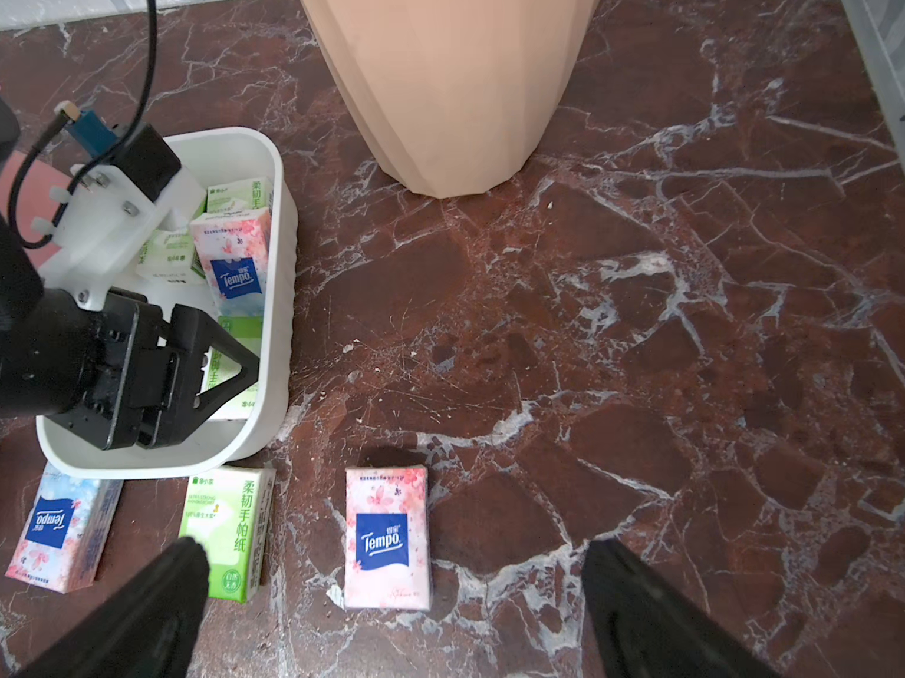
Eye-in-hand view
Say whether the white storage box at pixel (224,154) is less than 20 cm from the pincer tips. nope
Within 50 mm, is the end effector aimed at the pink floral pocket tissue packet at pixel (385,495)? nope
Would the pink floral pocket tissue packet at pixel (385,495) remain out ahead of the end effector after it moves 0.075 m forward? yep
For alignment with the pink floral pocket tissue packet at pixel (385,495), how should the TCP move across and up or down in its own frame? 0.7 cm left; 11.4 cm down
